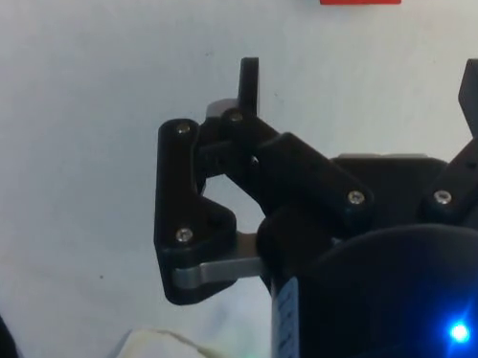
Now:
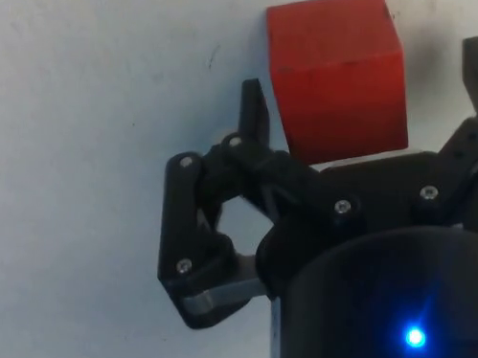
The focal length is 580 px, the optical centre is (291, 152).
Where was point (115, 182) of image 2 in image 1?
[173, 20]
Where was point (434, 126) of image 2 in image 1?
[416, 20]
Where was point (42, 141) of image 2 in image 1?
out of view
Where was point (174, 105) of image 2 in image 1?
out of view
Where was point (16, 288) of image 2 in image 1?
[64, 108]
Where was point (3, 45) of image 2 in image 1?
out of view
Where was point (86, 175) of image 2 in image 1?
[153, 9]
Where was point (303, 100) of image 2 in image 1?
out of view
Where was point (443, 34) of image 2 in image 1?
out of view
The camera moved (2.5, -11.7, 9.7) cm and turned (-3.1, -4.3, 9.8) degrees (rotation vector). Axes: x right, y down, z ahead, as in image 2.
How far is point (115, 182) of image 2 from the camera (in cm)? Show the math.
In image 1: (173, 20)
Lens distortion: small
With the camera's turn undone = (173, 20) rotated by (3.1, 4.3, -9.8) degrees = (193, 7)
Shift in y = 7 - 182 = -175 px
Pixels from centre = 7 - 152 = -145 px
Depth = (focal length * move down - pixels from centre * move ahead) / shift = (580 * (-11.7) - (-145) * 9.7) / (-175) = (-6786 - (-1406.5)) / (-175) = -5379.5 / (-175) = 30.7 cm
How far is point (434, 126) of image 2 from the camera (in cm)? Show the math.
In image 1: (416, 20)
Lens distortion: small
With the camera's turn undone = (416, 20) rotated by (3.1, 4.3, -9.8) degrees = (436, -40)
Shift in y = -40 - 126 = -166 px
Pixels from centre = -40 - 152 = -192 px
Depth = (focal length * move down - pixels from centre * move ahead) / shift = (580 * (-11.7) - (-192) * 9.7) / (-166) = (-6786 - (-1862.4)) / (-166) = -4923.6 / (-166) = 29.7 cm
